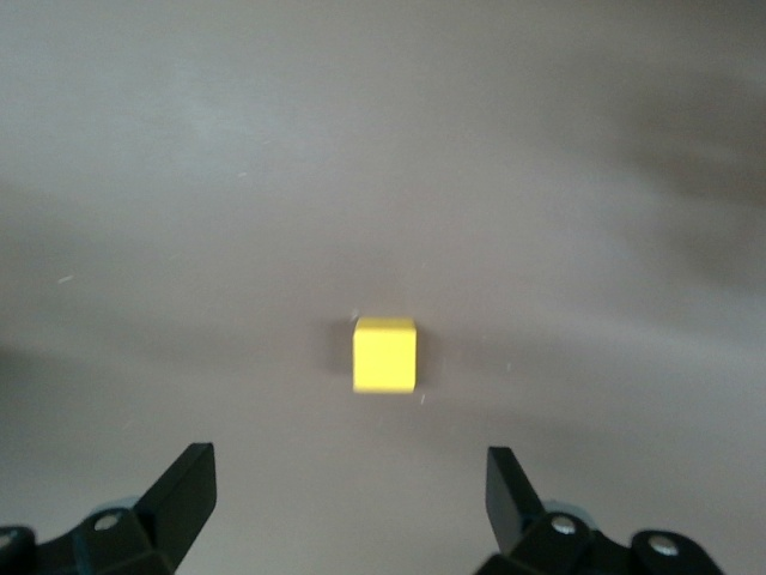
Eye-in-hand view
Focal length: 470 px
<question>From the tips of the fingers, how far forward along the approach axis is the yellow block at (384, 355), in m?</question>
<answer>Roughly 0.208 metres.</answer>
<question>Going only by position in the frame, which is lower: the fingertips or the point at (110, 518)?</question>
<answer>The point at (110, 518).</answer>
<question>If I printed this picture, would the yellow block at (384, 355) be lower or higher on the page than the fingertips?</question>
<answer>Higher.</answer>
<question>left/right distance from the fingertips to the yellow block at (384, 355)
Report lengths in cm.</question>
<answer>1.2 centimetres right.</answer>
